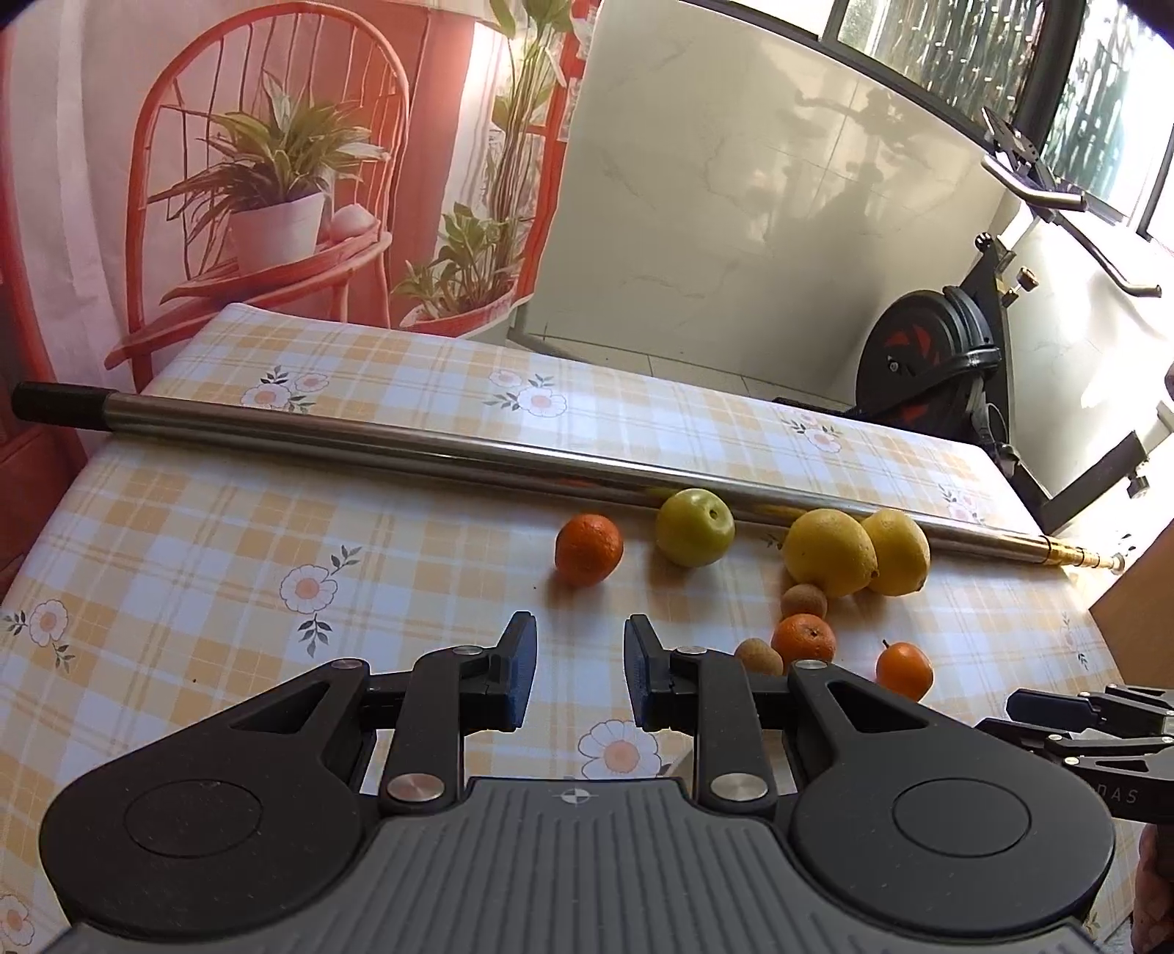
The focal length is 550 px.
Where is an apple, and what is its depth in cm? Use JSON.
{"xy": [694, 528], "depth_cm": 30.8}
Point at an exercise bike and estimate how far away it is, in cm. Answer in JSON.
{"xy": [946, 352], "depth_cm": 105.3}
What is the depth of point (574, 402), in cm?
43.6
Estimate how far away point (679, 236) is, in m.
1.281
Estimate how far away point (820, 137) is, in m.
1.091
